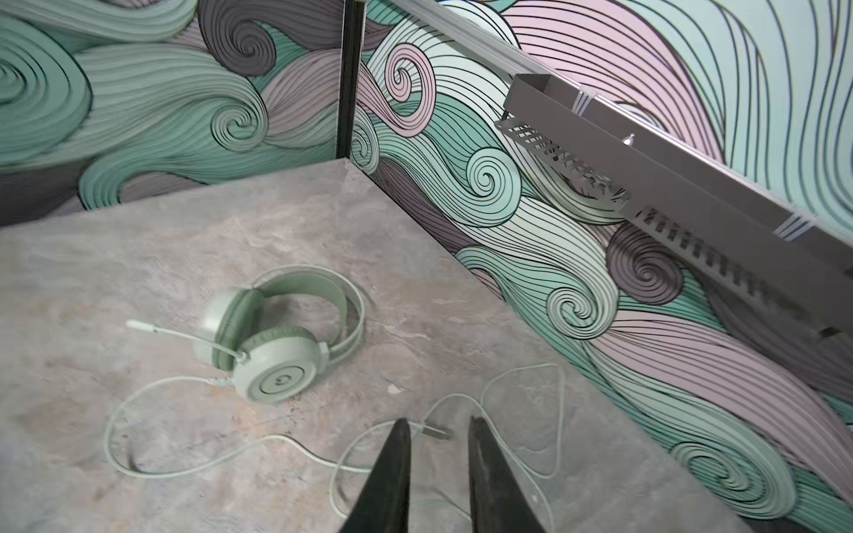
Q1. Where, left or right, would the mint headset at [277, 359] be in a left-right mirrored copy of the picture?
A1. right

Q2. Assuming grippers parked at each side edge of the image and the closer one picks things up, will the right gripper pick up the mint headset?
A2. no

Q3. Is the right half of the image free of the ear cup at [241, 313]?
A3. yes

Q4. Would taping a card over the left half of the image leave the ear cup mostly uncovered?
A4. no

